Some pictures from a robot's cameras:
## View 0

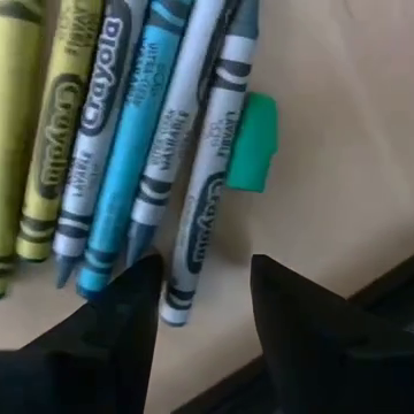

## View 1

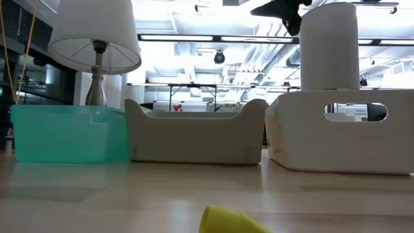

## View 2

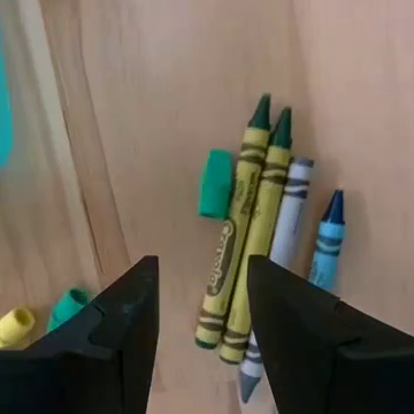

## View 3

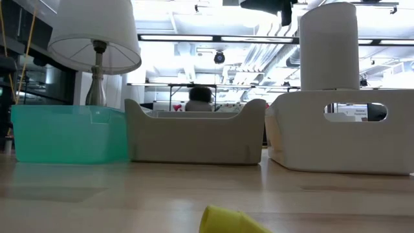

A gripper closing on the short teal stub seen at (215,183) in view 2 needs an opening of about 0.011m.
